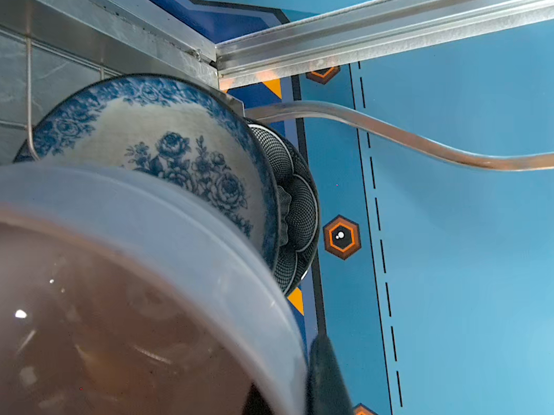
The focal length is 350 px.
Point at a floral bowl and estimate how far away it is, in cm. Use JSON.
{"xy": [148, 123], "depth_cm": 17.5}
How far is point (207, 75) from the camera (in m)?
0.37
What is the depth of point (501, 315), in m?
0.36
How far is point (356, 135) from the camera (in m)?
0.42
